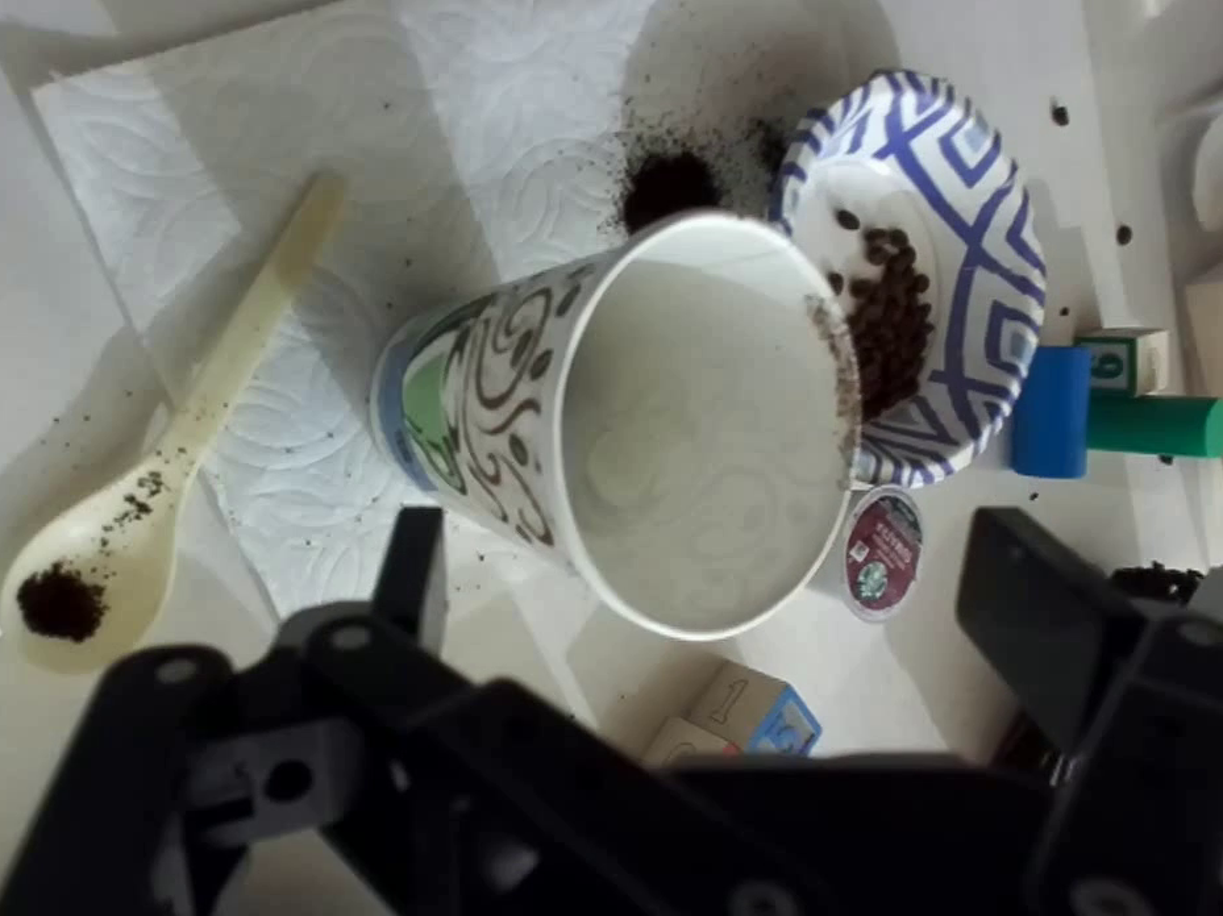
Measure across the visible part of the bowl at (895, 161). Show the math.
Real span: about 14.3 cm
Edges: (859, 87), (978, 452)
Span in pixels = sqrt((978 - 859)^2 + (452 - 87)^2) = 384 px
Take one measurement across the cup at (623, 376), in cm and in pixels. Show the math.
Real span: about 9.6 cm
Edges: (488, 294), (843, 510)
Span in pixels = sqrt((843 - 488)^2 + (510 - 294)^2) = 416 px
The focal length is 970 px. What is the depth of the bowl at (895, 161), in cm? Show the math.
Depth = focal length * real span / span in pixels = 970 * 14.3 / 384 = 36.1 cm
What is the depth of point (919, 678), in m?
0.431
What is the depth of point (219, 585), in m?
0.259
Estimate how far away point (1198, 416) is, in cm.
43.2
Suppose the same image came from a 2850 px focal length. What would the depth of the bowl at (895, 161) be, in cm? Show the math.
Depth = focal length * real span / span in pixels = 2850 * 14.3 / 384 = 106.1 cm
